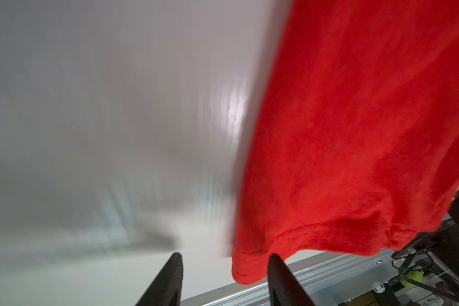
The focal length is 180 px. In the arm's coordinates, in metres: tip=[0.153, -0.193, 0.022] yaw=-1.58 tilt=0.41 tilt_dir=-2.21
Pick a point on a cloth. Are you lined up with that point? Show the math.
Cloth: pixel (363, 154)
Going straight down, the gripper lands at: (209, 231)
Error right in the image ≈ 0.077 m
Error up in the image ≈ 0.045 m
Image right, in the arm's axes = (cos(yaw), sin(yaw)) = (cos(-1.58), sin(-1.58)) = (-0.009, -1.000)
Image up, in the arm's axes = (-sin(yaw), cos(yaw)) = (1.000, -0.009)
Move = error right × image right + error up × image up = 0.077 × (-0.009, -1.000) + 0.045 × (1.000, -0.009) = (0.044, -0.077) m
Goal = tip + move = (0.153, -0.193) + (0.044, -0.077) = (0.197, -0.270) m
Distance to move = √(0.044² + (-0.077)²) = 0.089 m
Lined up (within 0.02 m)? 0.089 ≥ 0.02, so no
